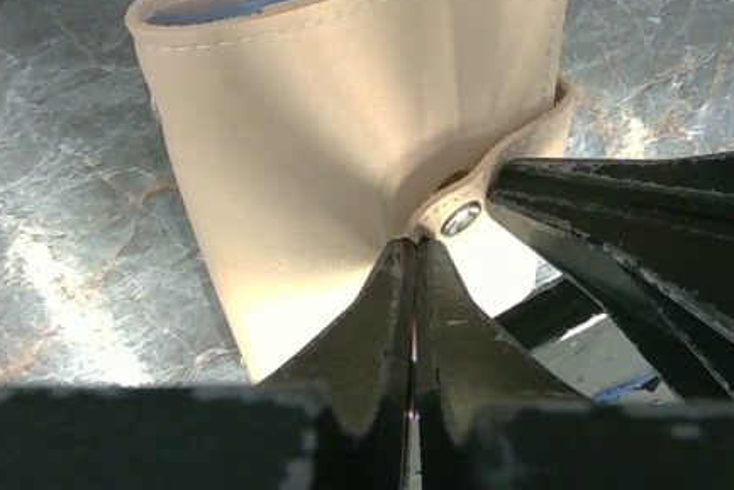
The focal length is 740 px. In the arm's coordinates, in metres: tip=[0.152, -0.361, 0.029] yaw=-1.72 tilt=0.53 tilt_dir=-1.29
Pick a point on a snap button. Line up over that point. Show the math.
Snap button: pixel (465, 214)
Spot straight below the gripper: (369, 196)
Gap right in the picture ≈ 0.011 m
Gap up in the picture ≈ 0.006 m, ignoring height (the point only appears below the landing spot because of the viewpoint)
Picture right, in the arm's axes = (cos(yaw), sin(yaw)) = (cos(-1.72), sin(-1.72)) = (-0.149, -0.989)
Picture up, in the arm's axes = (-sin(yaw), cos(yaw)) = (0.989, -0.149)
Move = gap right · picture right + gap up · picture up = 0.011 · (-0.149, -0.989) + 0.006 · (0.989, -0.149) = (0.004, -0.012) m
Target = tip + move = (0.152, -0.361) + (0.004, -0.012) = (0.156, -0.373) m
Distance to move = √(0.004² + (-0.012)²) = 0.013 m
Lined up to begin with (within 0.02 m)? 0.013 < 0.02, so yes
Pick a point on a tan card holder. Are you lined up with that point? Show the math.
Tan card holder: pixel (351, 55)
Spot straight below the gripper: (369, 196)
Gap right in the picture ≈ -0.010 m
Gap up in the picture ≈ 0.048 m
Picture right, in the arm's axes = (cos(yaw), sin(yaw)) = (cos(-1.72), sin(-1.72)) = (-0.149, -0.989)
Picture up, in the arm's axes = (-sin(yaw), cos(yaw)) = (0.989, -0.149)
Move = gap right · picture right + gap up · picture up = -0.010 · (-0.149, -0.989) + 0.048 · (0.989, -0.149) = (0.049, 0.003) m
Target = tip + move = (0.152, -0.361) + (0.049, 0.003) = (0.201, -0.358) m
Distance to move = √(0.049² + 0.003²) = 0.049 m
Lined up (within 0.02 m)? 0.049 ≥ 0.02, so no
